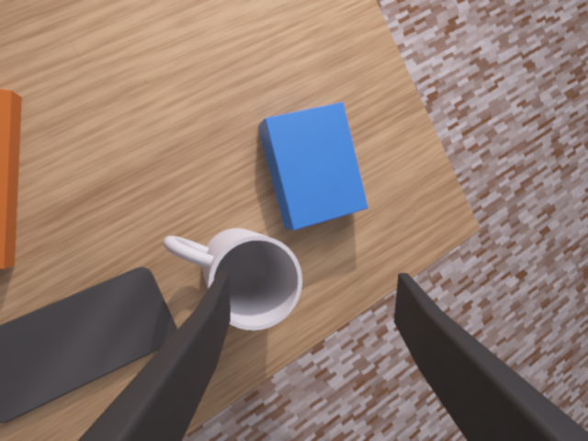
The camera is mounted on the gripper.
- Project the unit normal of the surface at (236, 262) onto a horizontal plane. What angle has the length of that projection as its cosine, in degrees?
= 90
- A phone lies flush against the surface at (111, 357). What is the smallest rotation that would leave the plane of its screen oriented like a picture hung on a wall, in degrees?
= 90
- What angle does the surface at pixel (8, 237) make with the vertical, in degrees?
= 2
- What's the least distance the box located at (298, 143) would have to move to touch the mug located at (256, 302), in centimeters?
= 2.5
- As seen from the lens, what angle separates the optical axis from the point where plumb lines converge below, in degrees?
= 16
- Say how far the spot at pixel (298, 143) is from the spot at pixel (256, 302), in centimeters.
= 14.7
